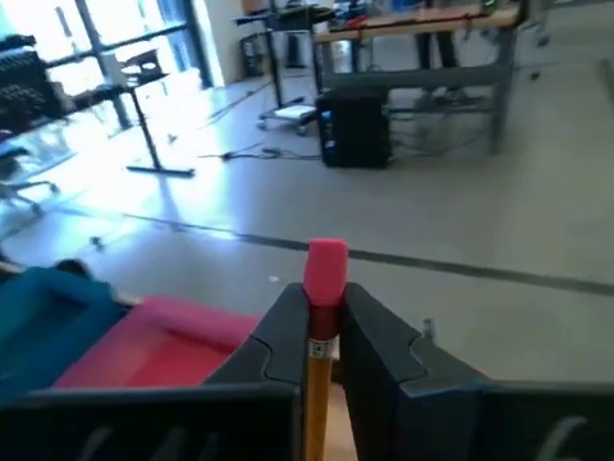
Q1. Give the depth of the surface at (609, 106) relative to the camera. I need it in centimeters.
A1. Roughly 338.8 cm

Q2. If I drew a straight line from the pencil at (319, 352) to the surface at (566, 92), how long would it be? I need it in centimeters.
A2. Roughly 453.7 cm

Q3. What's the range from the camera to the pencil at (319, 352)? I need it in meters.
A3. Roughly 0.102 m

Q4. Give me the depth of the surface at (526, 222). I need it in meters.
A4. Roughly 2.211 m

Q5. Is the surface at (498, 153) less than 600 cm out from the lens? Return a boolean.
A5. True

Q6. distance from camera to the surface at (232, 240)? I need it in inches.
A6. Roughly 93.9 in

